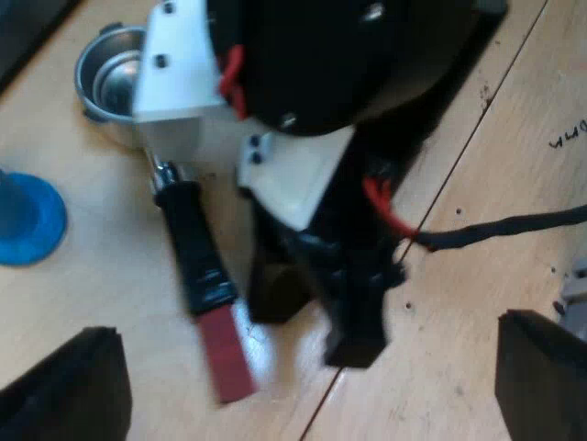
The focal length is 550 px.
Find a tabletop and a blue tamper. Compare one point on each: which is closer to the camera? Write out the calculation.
Tabletop: pixel (514, 165), depth ~ 36.1 cm
Blue tamper: pixel (27, 220), depth ~ 27.9 cm
Comparison: 27.9 < 36.1
Closer to the camera: blue tamper
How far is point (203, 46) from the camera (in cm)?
18.3
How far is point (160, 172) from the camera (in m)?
0.31
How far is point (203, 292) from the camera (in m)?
0.28
